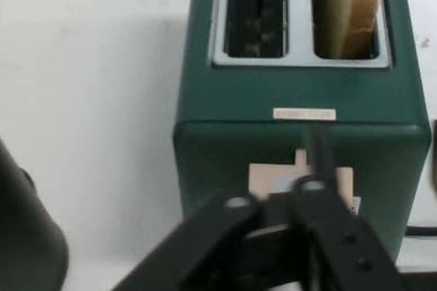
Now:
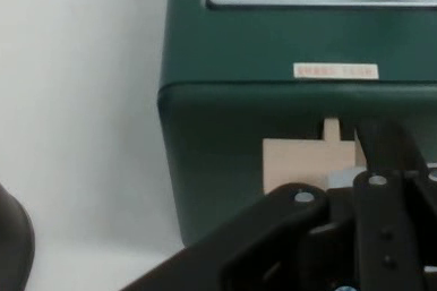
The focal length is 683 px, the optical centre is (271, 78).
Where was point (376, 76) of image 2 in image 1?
[334, 118]
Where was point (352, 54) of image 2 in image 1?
[318, 102]
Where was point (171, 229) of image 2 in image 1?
hidden
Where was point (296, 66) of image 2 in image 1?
[275, 110]
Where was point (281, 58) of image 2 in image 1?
[264, 104]
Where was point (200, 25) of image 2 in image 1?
[206, 79]
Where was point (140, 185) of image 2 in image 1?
[157, 213]
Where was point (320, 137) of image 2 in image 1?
[292, 163]
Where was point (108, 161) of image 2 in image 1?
[130, 193]
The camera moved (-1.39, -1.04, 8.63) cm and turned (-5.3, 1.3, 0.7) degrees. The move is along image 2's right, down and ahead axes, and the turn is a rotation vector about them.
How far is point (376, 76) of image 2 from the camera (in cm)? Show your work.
In image 1: (334, 118)
Lens distortion: small
With the camera's turn undone = (334, 118) rotated by (5.3, -1.3, -0.7) degrees = (318, 54)
Parallax in x = 318 − 376 = -58 px
Pixels from centre = 318 − 271 = 47 px
Depth = (focal length × move right − pixels from centre × move ahead) ÷ parallax = (683 × (-1.39) − 47 × 8.63) ÷ (-58) = (-949.37 − 405.61) ÷ (-58) = -1354.98 ÷ (-58) = 23.4 cm
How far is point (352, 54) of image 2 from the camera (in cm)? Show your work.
In image 1: (318, 102)
Lens distortion: small
With the camera's turn undone = (318, 102) rotated by (5.3, -1.3, -0.7) degrees = (302, 38)
Parallax in x = 302 − 352 = -50 px
Pixels from centre = 302 − 271 = 31 px
Depth = (focal length × move right − pixels from centre × move ahead) ÷ parallax = (683 × (-1.39) − 31 × 8.63) ÷ (-50) = (-949.37 − 267.53) ÷ (-50) = -1216.9 ÷ (-50) = 24.3 cm
